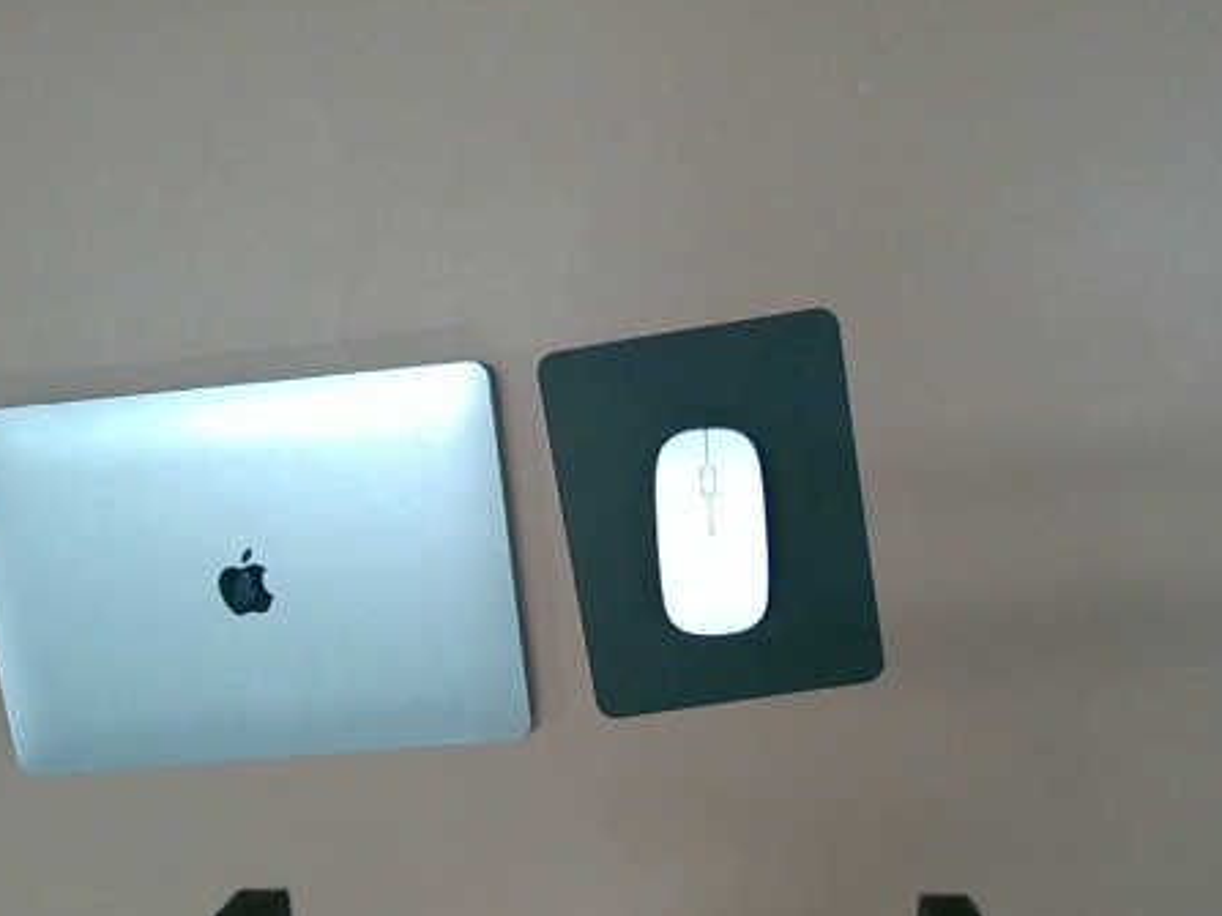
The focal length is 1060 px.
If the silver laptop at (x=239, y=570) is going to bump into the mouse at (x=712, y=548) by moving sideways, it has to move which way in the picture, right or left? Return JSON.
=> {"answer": "right"}
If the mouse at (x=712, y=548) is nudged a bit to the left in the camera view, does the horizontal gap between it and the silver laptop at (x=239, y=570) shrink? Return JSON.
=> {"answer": "yes"}
